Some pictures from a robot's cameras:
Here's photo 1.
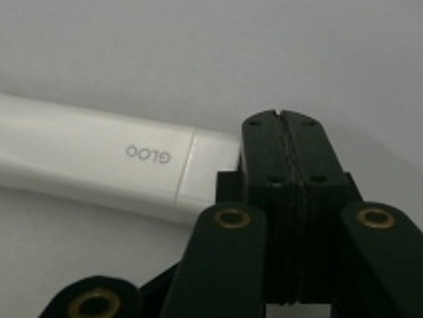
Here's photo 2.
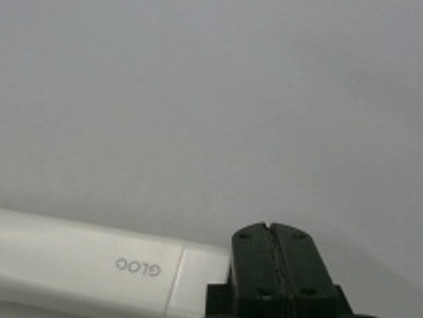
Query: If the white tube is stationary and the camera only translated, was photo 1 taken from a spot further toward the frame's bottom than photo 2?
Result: yes
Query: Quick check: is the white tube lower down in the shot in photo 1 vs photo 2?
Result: no
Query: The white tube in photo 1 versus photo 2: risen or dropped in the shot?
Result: risen
